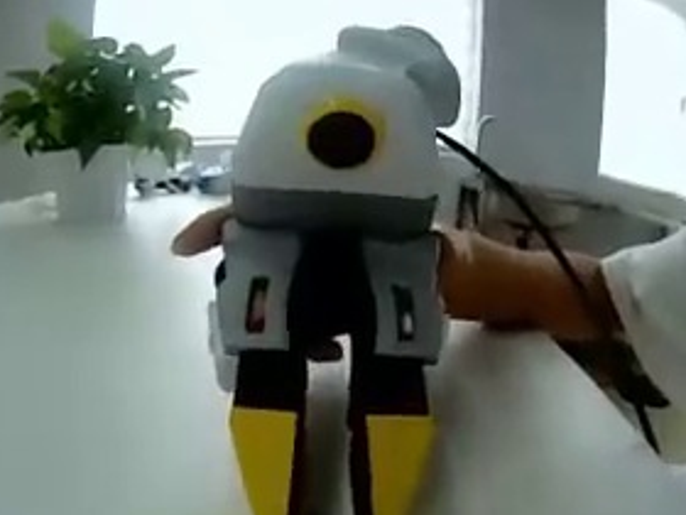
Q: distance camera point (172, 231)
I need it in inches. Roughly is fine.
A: 27 inches, roughly.
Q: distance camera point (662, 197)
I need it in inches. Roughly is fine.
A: 90 inches, roughly.
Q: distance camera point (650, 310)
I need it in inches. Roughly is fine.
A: 12 inches, roughly.
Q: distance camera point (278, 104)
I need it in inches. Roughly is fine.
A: 7 inches, roughly.
